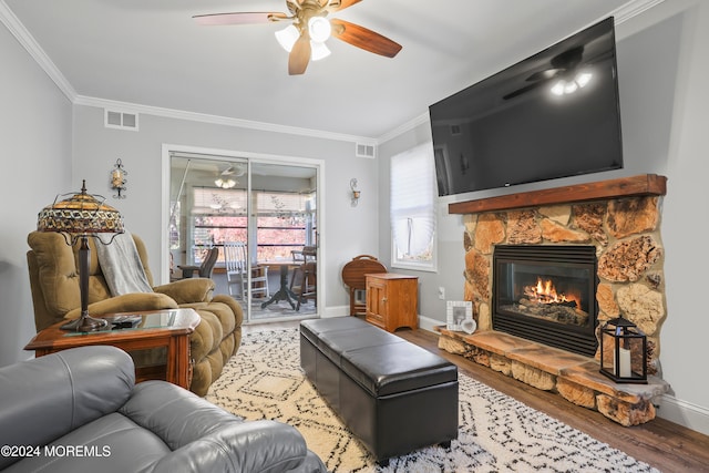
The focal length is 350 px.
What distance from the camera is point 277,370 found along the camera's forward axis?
9.00ft

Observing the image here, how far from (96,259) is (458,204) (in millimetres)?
2954

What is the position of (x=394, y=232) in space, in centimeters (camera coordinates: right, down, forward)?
(54, -6, 473)

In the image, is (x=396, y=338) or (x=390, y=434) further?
(x=396, y=338)

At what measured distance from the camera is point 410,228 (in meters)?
4.43

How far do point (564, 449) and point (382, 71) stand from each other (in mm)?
2915

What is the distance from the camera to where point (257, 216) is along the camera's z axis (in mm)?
4559

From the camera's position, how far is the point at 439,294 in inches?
154

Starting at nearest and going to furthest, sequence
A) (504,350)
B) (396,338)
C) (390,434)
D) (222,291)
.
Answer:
(390,434)
(396,338)
(504,350)
(222,291)

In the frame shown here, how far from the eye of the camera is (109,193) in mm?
3686

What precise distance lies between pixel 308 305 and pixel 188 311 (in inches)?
113

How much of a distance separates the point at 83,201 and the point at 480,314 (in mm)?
3047

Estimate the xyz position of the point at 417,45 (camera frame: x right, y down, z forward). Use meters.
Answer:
(0.47, -1.45, 2.67)

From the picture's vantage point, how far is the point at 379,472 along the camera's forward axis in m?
1.53

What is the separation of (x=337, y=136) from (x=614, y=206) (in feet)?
11.2

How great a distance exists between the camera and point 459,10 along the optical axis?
2264 millimetres

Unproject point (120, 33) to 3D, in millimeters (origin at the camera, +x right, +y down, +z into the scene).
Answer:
(-1672, -1447, 2508)

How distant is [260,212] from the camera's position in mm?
4578

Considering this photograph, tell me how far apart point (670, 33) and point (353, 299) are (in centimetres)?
379

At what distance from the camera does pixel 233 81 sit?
3227mm

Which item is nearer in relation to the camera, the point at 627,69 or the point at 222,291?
the point at 627,69

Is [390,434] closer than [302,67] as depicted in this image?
Yes

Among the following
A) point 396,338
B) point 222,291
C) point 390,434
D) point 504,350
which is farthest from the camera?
point 222,291
